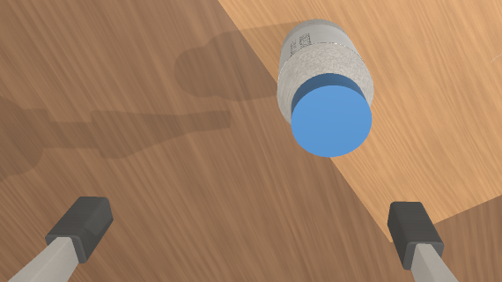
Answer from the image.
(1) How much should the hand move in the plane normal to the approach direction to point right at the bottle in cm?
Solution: The offset is 3 centimeters right and 4 centimeters up.
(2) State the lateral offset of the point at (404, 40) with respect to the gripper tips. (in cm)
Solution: I'd say 8 centimeters right.
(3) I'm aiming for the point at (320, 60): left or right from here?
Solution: right
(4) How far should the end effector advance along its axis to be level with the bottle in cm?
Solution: Something like 2 centimeters.
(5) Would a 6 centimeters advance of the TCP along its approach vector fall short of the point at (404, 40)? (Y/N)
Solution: Y.
